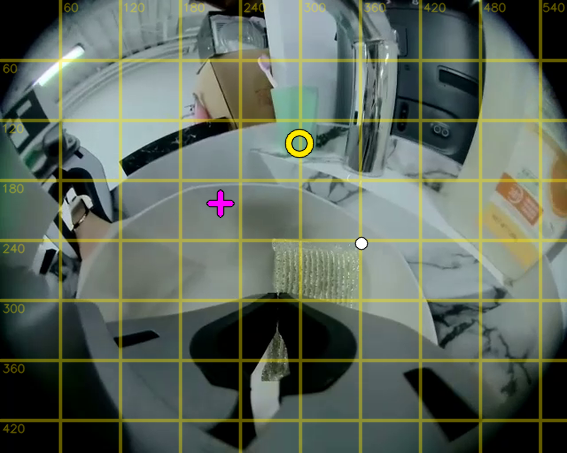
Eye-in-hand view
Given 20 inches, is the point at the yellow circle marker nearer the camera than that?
yes
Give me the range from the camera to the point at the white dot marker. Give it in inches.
about 5.0 inches
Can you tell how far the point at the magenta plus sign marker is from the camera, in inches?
about 5.7 inches
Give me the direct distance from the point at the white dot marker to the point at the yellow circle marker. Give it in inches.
about 6.1 inches
